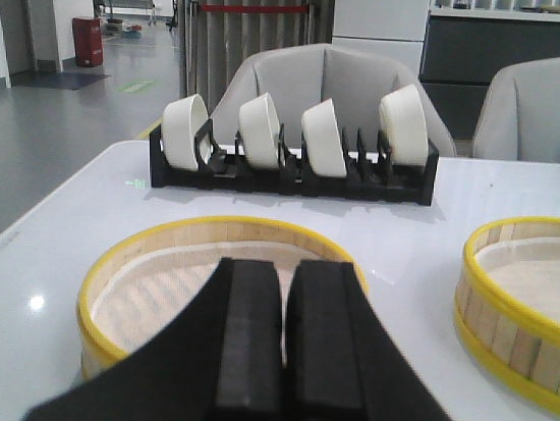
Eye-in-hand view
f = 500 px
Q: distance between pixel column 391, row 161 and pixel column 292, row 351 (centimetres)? 67.1 centimetres.
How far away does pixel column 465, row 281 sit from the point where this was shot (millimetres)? 438 millimetres.
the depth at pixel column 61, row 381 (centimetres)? 38.4 centimetres.
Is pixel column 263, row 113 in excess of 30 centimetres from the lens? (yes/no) Yes.
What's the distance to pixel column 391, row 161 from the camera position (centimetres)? 73.3 centimetres.
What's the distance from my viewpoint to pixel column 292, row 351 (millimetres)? 89 millimetres.
